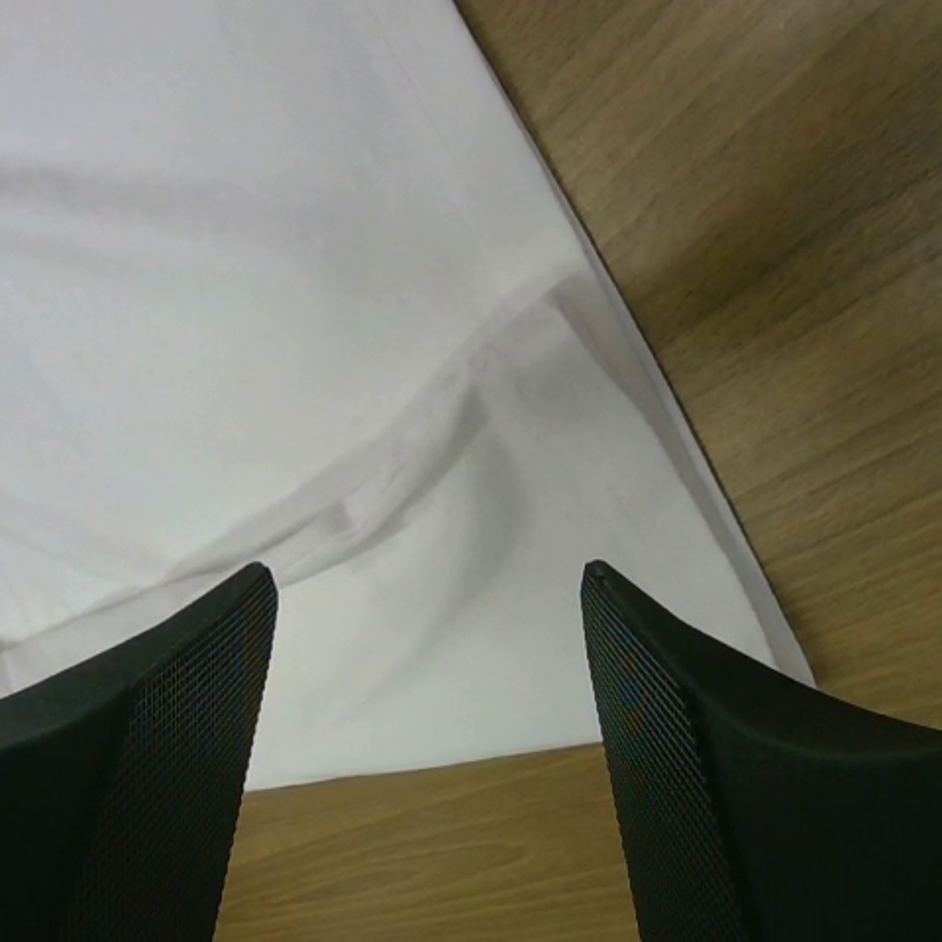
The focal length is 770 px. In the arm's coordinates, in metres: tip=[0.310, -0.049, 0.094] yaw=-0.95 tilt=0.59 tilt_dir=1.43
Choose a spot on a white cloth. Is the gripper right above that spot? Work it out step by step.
White cloth: at (195, 283)
Going straight down, the gripper lands at: (557, 426)
Error right in the picture ≈ -0.122 m
Error up in the picture ≈ 0.029 m
Picture right, in the arm's axes = (cos(yaw), sin(yaw)) = (cos(-0.95), sin(-0.95)) = (0.582, -0.813)
Picture up, in the arm's axes = (-sin(yaw), cos(yaw)) = (0.813, 0.582)
Move = error right × picture right + error up × picture up = -0.122 × (0.582, -0.813) + 0.029 × (0.813, 0.582) = (-0.047, 0.116) m
Target = tip + move = (0.310, -0.049) + (-0.047, 0.116) = (0.263, 0.067) m
Distance to move = √((-0.047)² + 0.116²) = 0.125 m
Lined up (within 0.02 m)? 0.125 ≥ 0.02, so no
